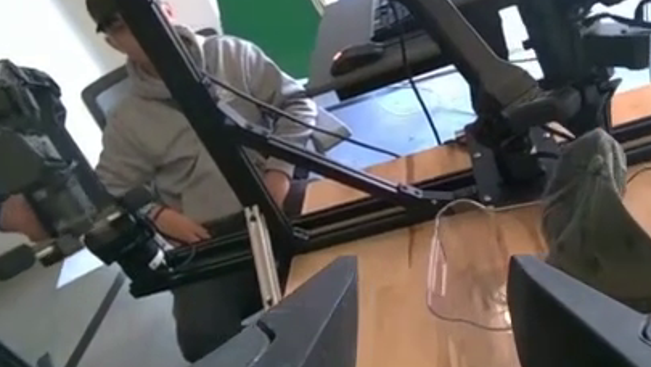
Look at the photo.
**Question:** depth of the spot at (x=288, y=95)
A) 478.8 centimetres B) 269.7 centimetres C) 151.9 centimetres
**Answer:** C

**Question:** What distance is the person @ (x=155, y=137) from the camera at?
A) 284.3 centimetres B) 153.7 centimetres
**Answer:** B

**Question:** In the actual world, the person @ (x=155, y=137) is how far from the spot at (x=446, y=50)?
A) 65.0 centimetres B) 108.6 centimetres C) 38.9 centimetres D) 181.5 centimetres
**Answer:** B

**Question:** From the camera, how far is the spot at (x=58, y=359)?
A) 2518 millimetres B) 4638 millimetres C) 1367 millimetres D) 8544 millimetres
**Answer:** A

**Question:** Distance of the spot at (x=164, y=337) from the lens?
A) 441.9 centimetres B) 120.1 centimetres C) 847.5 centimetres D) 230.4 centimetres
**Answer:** D

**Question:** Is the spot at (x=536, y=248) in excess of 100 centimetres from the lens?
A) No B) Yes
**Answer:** A

